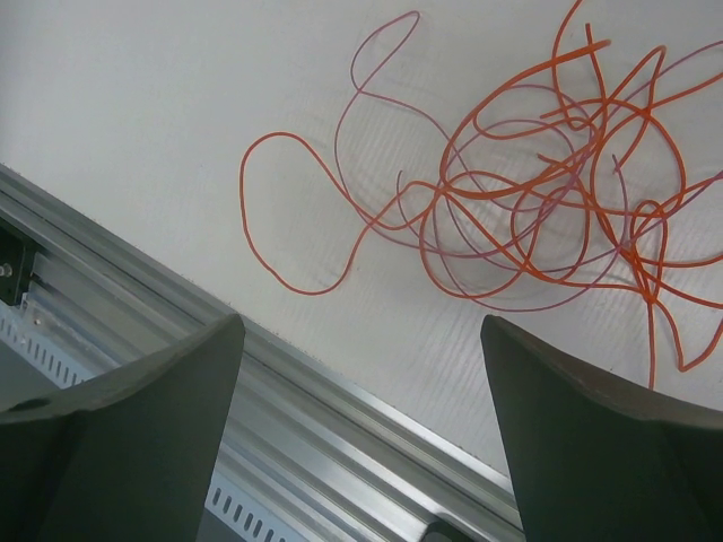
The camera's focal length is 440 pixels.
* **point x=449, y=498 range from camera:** 28.3 centimetres
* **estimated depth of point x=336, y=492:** 31.4 centimetres
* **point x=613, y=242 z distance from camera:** 23.2 centimetres
